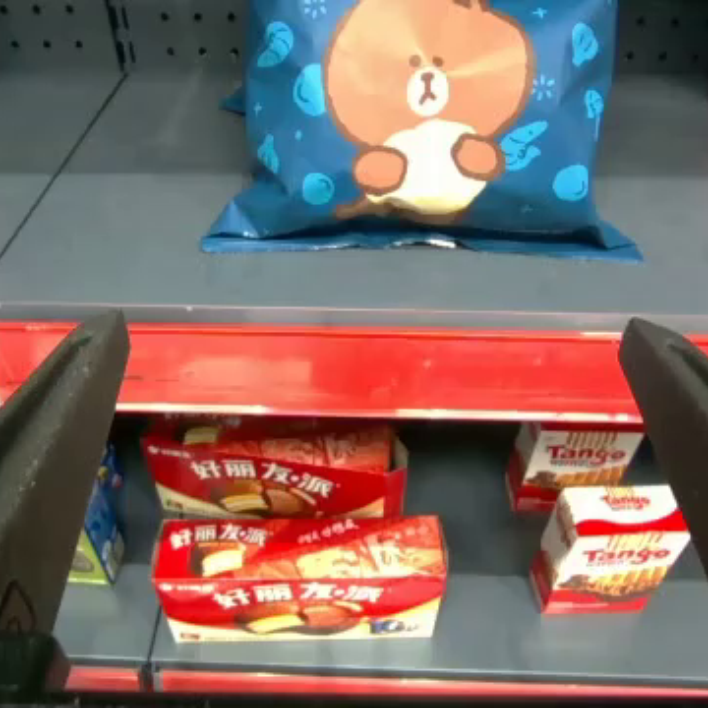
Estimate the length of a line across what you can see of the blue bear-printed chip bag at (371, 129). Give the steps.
Real span ≈ 16.0 cm
Opposite edges: (246, 129), (598, 129)
Apparent span = 598 - 246 = 352 px
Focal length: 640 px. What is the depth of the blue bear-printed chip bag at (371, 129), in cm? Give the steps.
Depth = focal length × real span / apparent span = 640 × 16.0 / 352 = 29.1 cm
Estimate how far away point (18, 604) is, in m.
0.08
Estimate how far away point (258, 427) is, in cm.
62.4
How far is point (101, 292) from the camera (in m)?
0.29
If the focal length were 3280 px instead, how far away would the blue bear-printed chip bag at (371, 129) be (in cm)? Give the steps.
Depth = focal length × real span / apparent span = 3280 × 16.0 / 352 = 149.1 cm
